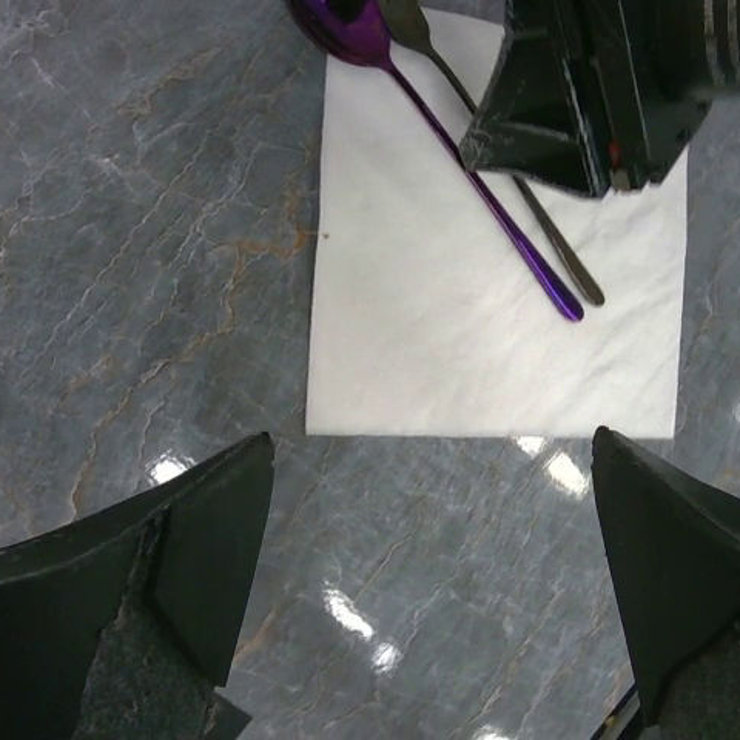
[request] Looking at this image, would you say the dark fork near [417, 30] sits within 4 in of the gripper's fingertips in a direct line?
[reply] No
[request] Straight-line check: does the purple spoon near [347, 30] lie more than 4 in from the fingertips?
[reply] Yes
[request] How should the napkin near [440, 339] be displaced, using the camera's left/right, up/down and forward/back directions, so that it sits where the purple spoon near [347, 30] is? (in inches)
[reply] Left: 1.6 in, up: 5.3 in and back: 1.2 in
